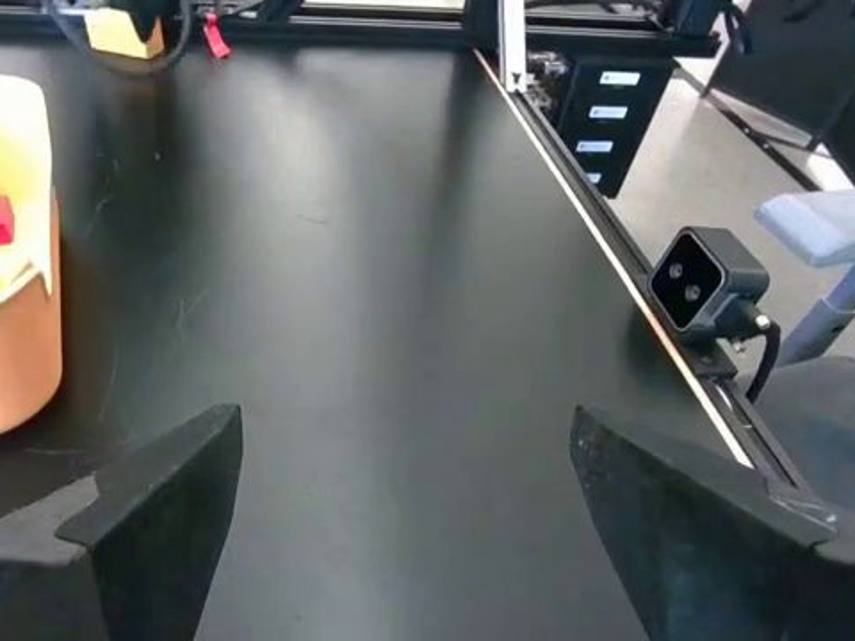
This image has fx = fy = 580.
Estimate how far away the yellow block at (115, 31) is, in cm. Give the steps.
Real size ≈ 7.6 cm
Edges: (86, 26), (163, 40)
Size in the image = sqrt((163 - 86)^2 + (40 - 26)^2) = 78 px
Distance from the camera = focal length * real size / size in the image = 580 * 7.6 / 78 = 56.5 cm
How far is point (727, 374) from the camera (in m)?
0.301
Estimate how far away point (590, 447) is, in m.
0.100
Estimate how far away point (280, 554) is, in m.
0.219
